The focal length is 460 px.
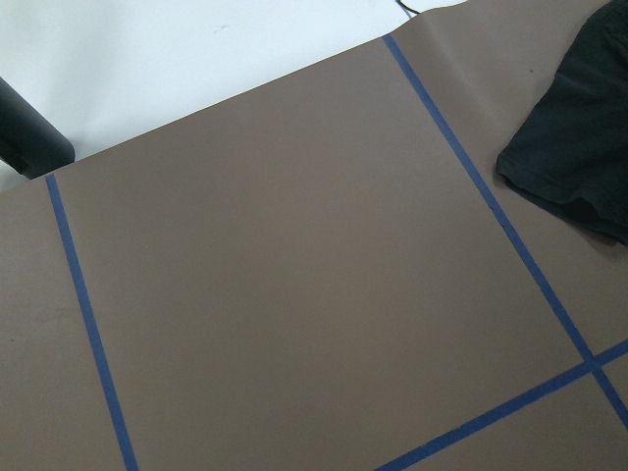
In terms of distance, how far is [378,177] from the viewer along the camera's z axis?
1.555 ft

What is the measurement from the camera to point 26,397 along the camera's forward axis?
1.386ft

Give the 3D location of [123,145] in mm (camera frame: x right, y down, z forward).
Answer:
(-210, -102, 501)

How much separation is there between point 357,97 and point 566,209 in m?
0.244

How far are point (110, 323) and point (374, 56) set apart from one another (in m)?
0.400

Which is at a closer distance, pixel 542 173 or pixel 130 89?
pixel 542 173

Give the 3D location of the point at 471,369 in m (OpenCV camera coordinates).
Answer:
(0.141, 0.118, 0.410)

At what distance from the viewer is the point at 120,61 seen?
2.162ft

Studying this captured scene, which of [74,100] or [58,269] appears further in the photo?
[74,100]

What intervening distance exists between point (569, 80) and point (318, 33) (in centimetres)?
34.0

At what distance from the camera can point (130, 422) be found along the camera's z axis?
41.1 centimetres

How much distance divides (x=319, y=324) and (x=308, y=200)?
0.127 m

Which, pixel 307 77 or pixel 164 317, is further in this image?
pixel 307 77

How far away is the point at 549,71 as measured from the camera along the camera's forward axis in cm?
50.2

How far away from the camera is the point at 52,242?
47.0 centimetres

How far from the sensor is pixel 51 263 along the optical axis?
46.3cm

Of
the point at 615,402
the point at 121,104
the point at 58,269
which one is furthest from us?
the point at 121,104

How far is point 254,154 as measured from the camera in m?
0.490

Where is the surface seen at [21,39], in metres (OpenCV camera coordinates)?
(-0.441, -0.299, 0.681)

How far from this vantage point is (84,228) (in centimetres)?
47.3

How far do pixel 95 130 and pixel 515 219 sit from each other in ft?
1.780

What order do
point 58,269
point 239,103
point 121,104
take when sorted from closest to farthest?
point 58,269 → point 239,103 → point 121,104

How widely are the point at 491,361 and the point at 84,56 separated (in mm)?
672
